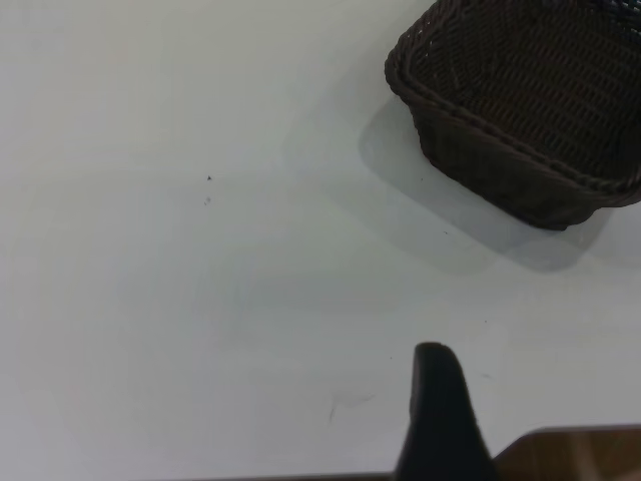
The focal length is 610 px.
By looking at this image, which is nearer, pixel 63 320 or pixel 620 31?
pixel 63 320

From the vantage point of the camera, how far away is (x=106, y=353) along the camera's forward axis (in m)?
0.42

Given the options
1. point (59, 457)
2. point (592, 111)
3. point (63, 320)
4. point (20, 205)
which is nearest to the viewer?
point (59, 457)

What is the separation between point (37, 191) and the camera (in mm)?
478

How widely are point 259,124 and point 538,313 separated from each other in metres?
0.27

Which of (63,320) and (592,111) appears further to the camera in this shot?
(592,111)

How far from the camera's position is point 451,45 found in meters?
0.47

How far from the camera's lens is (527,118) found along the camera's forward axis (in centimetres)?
50.5

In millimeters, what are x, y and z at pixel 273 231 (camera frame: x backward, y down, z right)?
(-468, -12, -41)

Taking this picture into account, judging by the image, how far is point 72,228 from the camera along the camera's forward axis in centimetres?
46.4

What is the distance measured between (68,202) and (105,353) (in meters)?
0.13

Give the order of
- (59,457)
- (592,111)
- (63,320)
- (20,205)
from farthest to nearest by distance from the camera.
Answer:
1. (592,111)
2. (20,205)
3. (63,320)
4. (59,457)

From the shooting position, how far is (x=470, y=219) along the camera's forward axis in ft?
1.56

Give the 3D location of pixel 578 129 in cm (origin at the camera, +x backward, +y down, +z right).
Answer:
(-50.3, -9.6, 20.4)

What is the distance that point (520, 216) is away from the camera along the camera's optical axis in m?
0.47

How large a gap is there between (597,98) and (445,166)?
152 millimetres

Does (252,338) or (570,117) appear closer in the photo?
(252,338)

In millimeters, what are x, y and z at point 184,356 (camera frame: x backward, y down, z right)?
(-421, 74, -97)

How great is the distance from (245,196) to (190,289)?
8.7cm

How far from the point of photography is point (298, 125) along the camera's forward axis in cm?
51.6

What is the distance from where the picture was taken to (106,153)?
19.52 inches

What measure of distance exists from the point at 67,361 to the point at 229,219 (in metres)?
0.15

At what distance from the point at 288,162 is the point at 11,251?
21.7 centimetres
